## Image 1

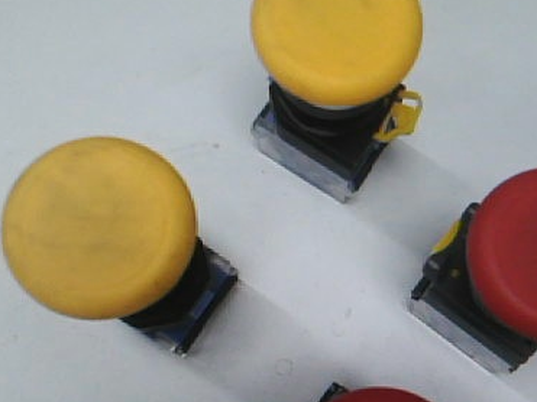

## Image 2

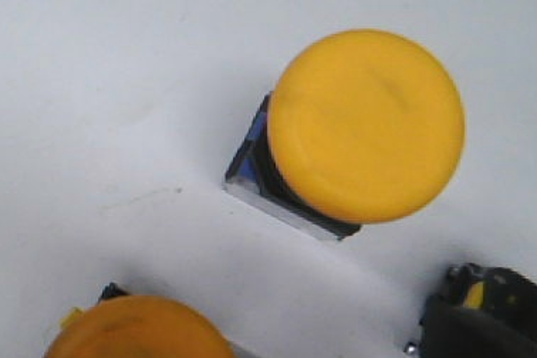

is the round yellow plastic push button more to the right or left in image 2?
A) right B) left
A
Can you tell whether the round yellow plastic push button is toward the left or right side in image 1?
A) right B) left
B
